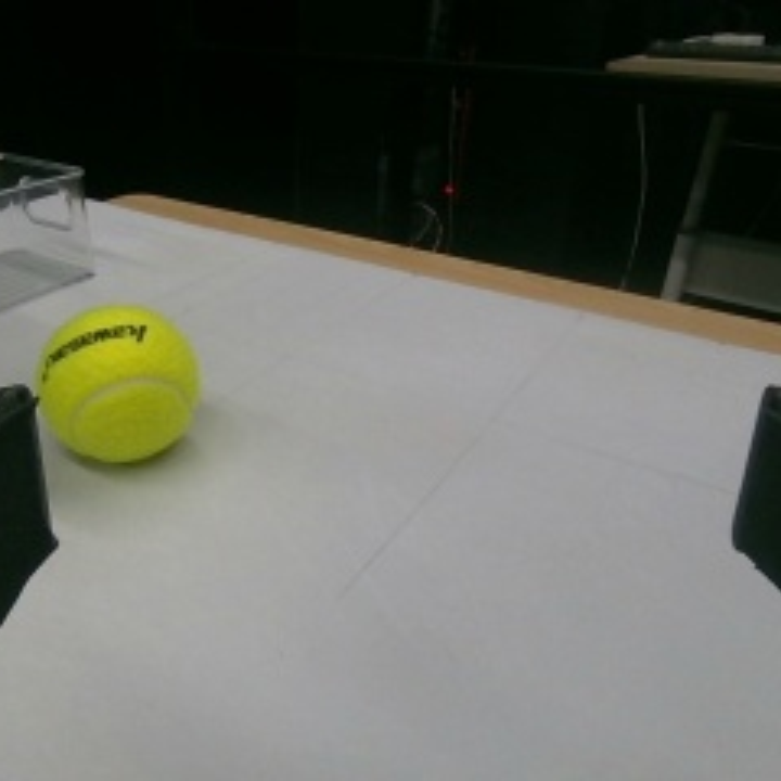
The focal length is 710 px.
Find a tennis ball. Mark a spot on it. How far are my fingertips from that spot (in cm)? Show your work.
Where the fingertips would meet: at (386, 431), depth ≈ 11.2 cm
Tennis ball: at (118, 382), depth ≈ 26.8 cm
Ahead = object depth − fingertip depth = 26.8 − 11.2 = 15.6 cm
Right of the fingertips ≈ -8.9 cm
Down from the fingertips ≈ -0.9 cm
Straight-line distance = √(ahead² + right² + down²) = √(15.6² + (-8.9)² + (-0.9)²) = 18.0 cm
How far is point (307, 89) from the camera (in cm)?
170.7
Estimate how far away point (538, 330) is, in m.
0.422
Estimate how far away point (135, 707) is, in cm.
20.0
